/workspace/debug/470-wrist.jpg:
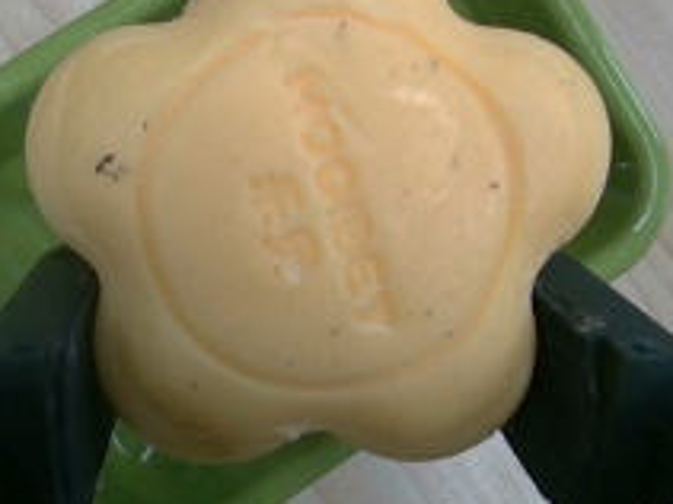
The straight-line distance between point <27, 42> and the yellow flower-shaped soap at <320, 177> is one hundred ten millimetres.
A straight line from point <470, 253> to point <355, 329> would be fourteen millimetres long.
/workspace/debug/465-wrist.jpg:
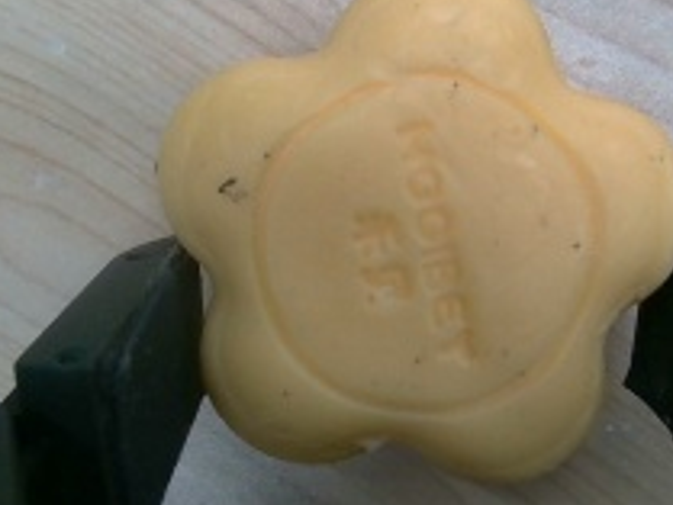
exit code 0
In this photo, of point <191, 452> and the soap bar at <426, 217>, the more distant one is point <191, 452>.
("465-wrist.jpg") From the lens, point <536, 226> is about sixty-seven millimetres away.
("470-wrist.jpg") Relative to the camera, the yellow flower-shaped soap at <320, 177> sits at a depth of sixty-seven millimetres.
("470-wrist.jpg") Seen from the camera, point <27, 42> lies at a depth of one hundred forty-six millimetres.
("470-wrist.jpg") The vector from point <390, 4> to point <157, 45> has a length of twenty-three millimetres.
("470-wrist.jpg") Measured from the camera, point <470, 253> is seventy-one millimetres away.
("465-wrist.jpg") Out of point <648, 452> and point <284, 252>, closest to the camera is point <284, 252>.
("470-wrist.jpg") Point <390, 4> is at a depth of sixty-nine millimetres.
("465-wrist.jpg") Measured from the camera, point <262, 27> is one hundred nine millimetres away.
